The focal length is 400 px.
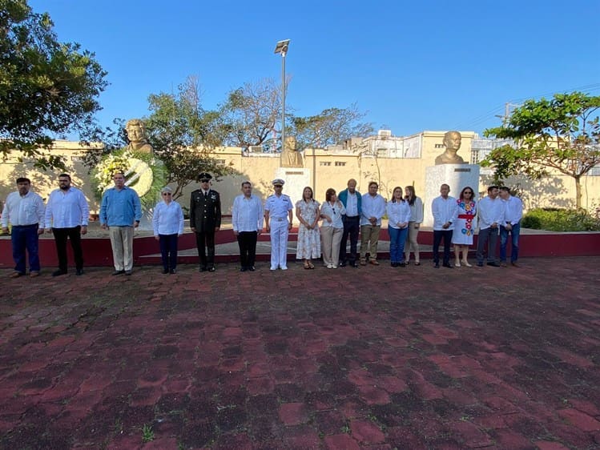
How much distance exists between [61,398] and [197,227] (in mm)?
4108

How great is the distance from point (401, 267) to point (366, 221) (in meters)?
1.03

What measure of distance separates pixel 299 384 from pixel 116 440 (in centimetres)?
120

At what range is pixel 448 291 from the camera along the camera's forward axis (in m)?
5.57

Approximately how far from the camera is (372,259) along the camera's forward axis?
7.40 meters

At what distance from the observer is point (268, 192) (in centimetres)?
1789

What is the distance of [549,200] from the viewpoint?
19.1 meters

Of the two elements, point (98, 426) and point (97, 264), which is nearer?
point (98, 426)

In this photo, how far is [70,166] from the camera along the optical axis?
51.2 ft

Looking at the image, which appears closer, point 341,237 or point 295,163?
point 341,237

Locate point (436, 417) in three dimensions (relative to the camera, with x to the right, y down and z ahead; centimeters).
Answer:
(85, 120, 251)

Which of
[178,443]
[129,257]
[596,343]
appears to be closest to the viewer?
[178,443]

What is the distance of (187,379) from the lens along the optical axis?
295 centimetres

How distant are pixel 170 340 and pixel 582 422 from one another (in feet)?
10.4

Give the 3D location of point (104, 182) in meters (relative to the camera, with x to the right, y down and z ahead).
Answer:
(-4.24, -0.93, 8.79)

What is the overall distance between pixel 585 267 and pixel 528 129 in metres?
5.14

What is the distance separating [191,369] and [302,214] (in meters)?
4.14

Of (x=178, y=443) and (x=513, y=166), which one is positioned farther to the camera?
(x=513, y=166)

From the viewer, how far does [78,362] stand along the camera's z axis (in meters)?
3.26

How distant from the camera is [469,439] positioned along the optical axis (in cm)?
230

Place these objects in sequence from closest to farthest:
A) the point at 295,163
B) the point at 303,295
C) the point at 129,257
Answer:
1. the point at 303,295
2. the point at 129,257
3. the point at 295,163

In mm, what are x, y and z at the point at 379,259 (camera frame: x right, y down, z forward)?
(1564, 687, 7971)

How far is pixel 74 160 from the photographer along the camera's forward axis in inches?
620
